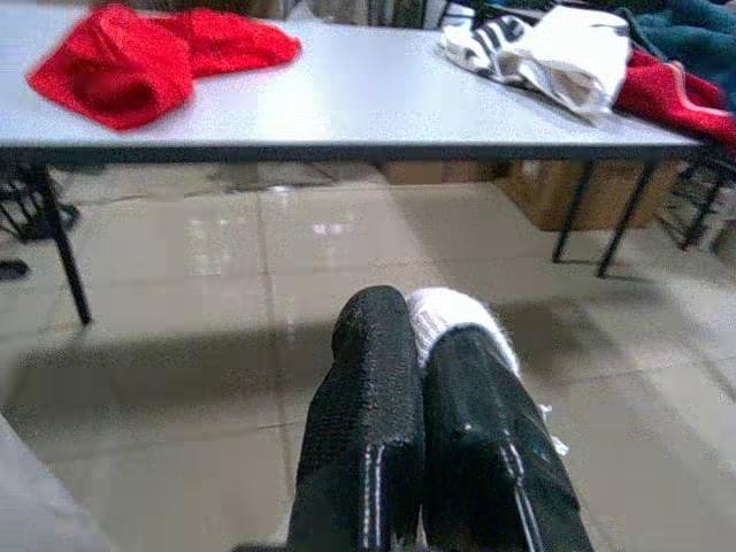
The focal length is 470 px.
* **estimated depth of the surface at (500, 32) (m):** 0.67
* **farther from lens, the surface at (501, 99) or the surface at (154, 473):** surface at (154, 473)
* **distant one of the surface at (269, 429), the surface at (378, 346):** surface at (269, 429)
